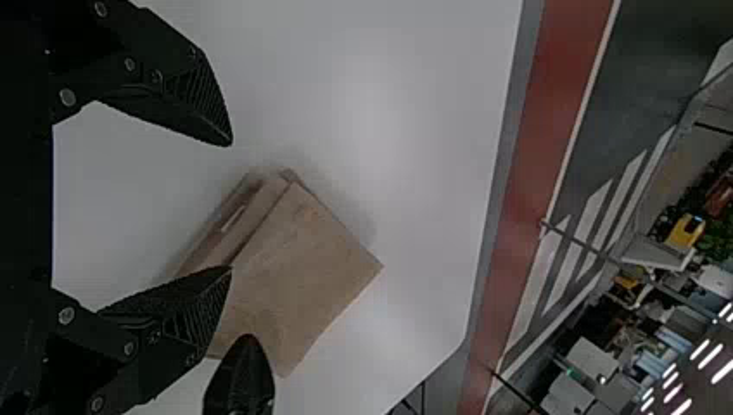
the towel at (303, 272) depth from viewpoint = 37.9 centimetres
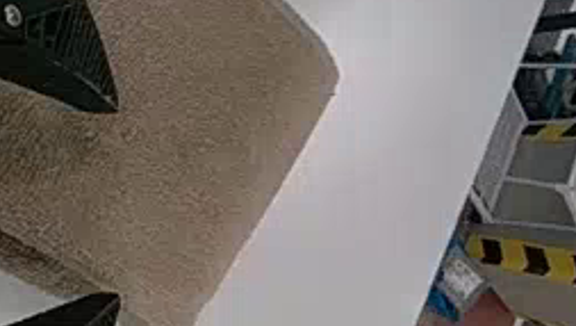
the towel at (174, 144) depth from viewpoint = 22.5 centimetres
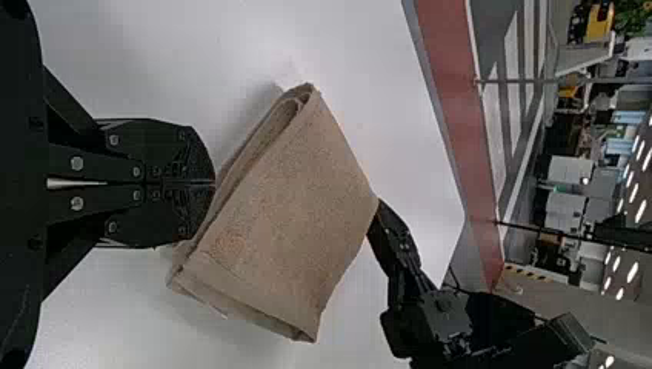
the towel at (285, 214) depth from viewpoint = 30.5 centimetres
